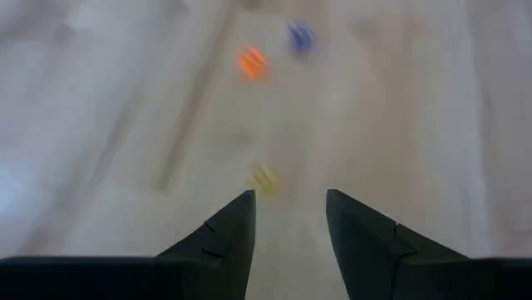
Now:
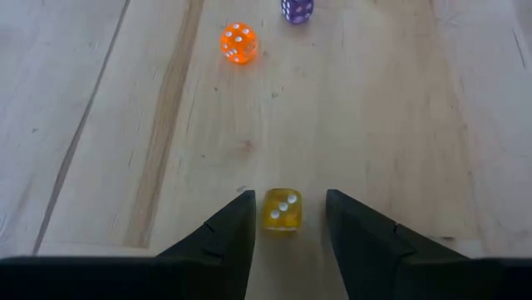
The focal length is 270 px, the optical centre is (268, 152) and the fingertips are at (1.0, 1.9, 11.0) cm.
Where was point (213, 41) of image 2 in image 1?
[234, 58]
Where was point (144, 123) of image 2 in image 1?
[173, 113]
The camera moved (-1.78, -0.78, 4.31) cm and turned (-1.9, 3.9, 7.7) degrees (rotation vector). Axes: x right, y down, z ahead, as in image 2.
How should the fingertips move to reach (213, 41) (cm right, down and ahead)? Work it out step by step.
Same point in image 1: (234, 58)
Lens distortion: small, but the parallax is too slight for a reliable depth
Depth: about 14.5 cm
Right of the camera = (x - centre x) * depth / focal length = (213 - 268) * 14.5 / 270 = -3.0 cm
Down from the camera = (y - centre y) * depth / focal length = (41 - 152) * 14.5 / 270 = -6.0 cm
From the fingertips = (right, down, depth) - fingertips = (-3.0, -6.0, 14.5) - (1.0, 1.9, 11.0) = (-4.0, -7.9, 3.5) cm
Would the fingertips close on that exact spot? no
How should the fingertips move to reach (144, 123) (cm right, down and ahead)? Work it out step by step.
Same point in image 1: (173, 113)
Lens distortion: small
Corrected for the turn = (173, 113) rotated by (1.9, -3.9, -7.7) degrees = (146, 117)
Parallax in y = 117 - 123 = -6 px, too small to triangulate
Depth: about 12.6 cm
Right of the camera = (x - centre x) * depth / focal length = (144 - 268) * 12.6 / 270 = -5.8 cm
Down from the camera = (y - centre y) * depth / focal length = (123 - 152) * 12.6 / 270 = -1.4 cm
From the fingertips = (right, down, depth) - fingertips = (-5.8, -1.4, 12.6) - (1.0, 1.9, 11.0) = (-6.8, -3.3, 1.6) cm
Would the fingertips close on that exact spot? no
